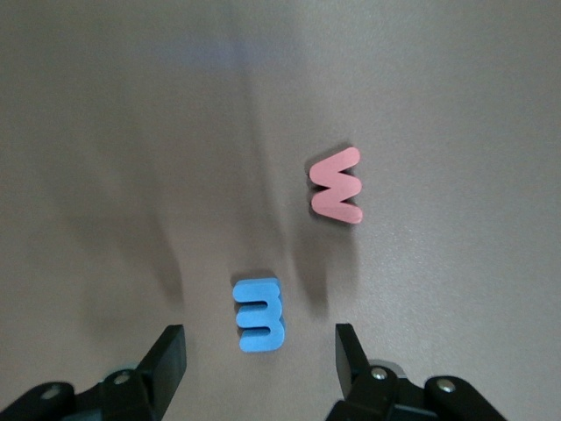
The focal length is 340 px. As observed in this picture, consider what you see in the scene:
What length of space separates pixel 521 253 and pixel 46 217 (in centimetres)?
24.7

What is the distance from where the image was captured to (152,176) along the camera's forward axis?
0.17 meters

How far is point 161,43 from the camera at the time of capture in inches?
6.44

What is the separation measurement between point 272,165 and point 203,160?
0.04 meters

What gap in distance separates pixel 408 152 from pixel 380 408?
0.12 meters

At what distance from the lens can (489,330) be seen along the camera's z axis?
6.96 inches

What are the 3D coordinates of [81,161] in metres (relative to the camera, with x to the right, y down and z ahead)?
(-0.104, -0.026, 0.173)

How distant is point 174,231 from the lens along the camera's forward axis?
0.580 ft

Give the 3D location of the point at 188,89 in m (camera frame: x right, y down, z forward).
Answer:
(-0.046, -0.060, 0.166)

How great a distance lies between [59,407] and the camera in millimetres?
97

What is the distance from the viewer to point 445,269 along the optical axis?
173 mm

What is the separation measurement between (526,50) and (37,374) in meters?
0.31

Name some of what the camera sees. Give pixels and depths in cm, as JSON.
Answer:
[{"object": "blue letter", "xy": [260, 314], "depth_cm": 17.4}]

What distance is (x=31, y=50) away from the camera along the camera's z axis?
16.7 centimetres

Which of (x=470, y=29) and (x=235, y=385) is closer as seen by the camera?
(x=470, y=29)

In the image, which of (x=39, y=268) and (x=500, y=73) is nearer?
(x=500, y=73)

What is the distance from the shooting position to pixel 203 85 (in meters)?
0.17
